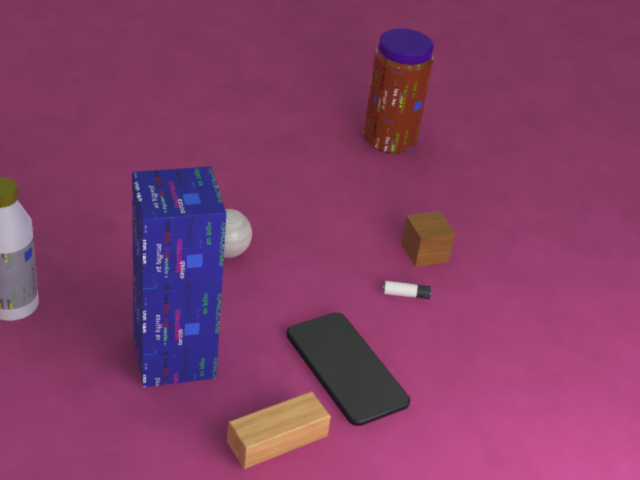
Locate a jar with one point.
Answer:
(398, 90)

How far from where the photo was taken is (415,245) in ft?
3.908

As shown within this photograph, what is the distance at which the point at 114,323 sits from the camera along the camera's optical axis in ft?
3.549

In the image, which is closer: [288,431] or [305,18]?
[288,431]

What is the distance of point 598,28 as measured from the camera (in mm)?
1706

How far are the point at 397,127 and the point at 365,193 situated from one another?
10.3 centimetres

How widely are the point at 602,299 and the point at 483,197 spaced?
8.16 inches

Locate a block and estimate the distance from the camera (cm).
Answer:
(278, 429), 95.8 cm

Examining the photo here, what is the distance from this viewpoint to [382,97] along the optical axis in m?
1.319

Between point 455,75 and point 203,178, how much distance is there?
69.5 cm

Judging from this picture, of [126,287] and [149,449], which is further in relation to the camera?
[126,287]

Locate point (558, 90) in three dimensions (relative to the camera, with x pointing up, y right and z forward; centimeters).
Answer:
(21.6, 34.4, 154.0)

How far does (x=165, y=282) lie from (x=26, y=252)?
174mm

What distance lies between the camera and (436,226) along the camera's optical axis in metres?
1.193

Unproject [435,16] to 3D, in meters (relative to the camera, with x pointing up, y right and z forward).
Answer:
(0.352, 0.182, 1.679)

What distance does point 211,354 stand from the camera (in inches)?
39.91

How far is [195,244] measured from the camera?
0.921 m

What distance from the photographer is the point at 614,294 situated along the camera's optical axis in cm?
119.9

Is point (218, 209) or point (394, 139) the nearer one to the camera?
point (218, 209)
